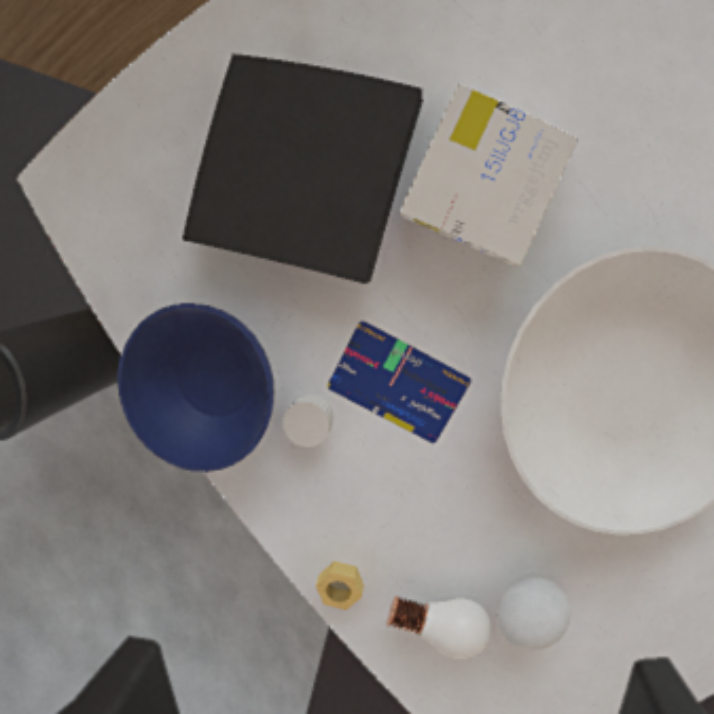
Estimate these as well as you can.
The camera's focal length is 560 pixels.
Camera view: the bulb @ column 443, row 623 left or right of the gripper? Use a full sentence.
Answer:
In this image, the bulb @ column 443, row 623 sits on the gripper's right.
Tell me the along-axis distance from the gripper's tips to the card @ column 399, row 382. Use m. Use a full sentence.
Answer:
The approach depth from the fingertips to the card @ column 399, row 382 is about 0.29 m.
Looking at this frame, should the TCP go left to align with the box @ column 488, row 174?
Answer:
no
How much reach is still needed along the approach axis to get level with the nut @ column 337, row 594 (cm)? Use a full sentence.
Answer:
Counting only the direction the gripper points, the nut @ column 337, row 594 is ahead of the jaw tips by 29 cm.
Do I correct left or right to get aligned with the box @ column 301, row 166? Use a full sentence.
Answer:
Aligning the TCP with the box @ column 301, row 166 requires a shift to the left.
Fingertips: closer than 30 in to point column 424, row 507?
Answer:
yes
